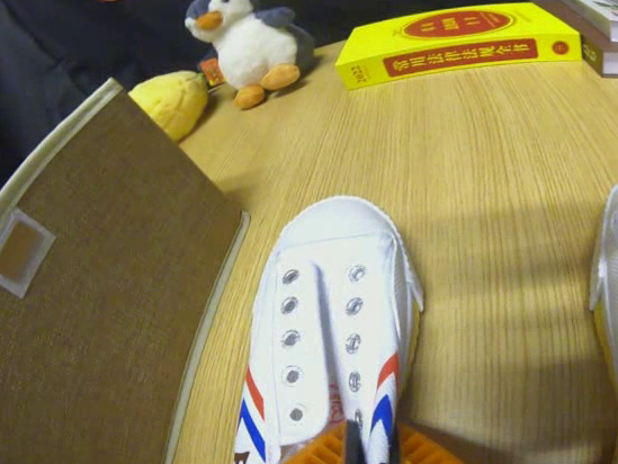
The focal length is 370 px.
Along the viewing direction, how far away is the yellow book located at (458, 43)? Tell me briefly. 31.6 cm, roughly.
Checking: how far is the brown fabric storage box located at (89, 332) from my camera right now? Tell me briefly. Somewhere near 16.5 cm.
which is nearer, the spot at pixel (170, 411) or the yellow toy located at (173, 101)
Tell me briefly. The spot at pixel (170, 411) sits closer.
